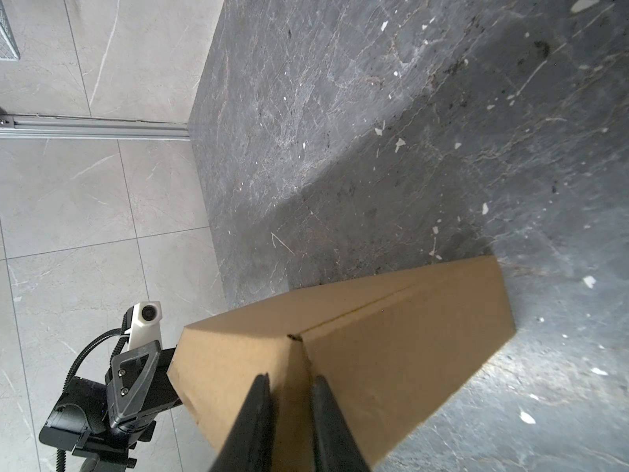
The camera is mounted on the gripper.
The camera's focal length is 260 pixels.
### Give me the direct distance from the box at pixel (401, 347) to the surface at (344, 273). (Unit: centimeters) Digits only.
19.1

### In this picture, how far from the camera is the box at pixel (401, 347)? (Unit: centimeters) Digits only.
11.7

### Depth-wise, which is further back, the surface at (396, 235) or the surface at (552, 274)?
surface at (396, 235)

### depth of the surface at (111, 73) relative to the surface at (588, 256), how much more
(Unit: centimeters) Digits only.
37.8

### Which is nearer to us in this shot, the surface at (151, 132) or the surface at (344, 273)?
surface at (344, 273)

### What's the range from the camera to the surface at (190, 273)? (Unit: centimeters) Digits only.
73.1

